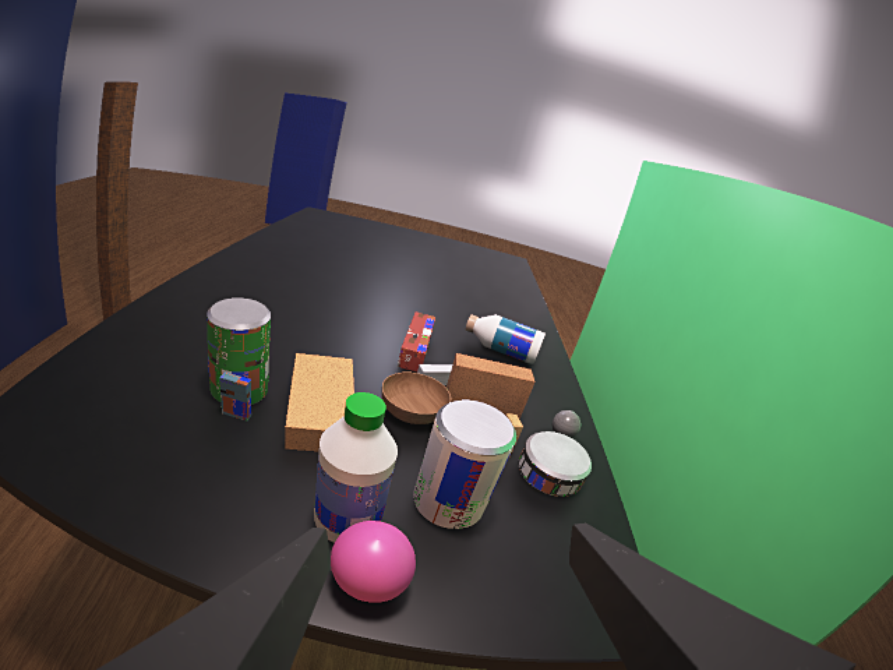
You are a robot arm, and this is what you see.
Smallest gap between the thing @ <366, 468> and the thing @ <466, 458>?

3.7 cm

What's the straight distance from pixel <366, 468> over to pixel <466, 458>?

8.6 cm

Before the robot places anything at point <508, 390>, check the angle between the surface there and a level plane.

90°

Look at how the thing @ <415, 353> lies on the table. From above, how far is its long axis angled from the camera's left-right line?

85°

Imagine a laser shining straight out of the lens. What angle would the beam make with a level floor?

26°

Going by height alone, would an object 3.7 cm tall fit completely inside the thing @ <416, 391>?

no

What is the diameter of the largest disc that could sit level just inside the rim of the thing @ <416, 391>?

8.5 cm

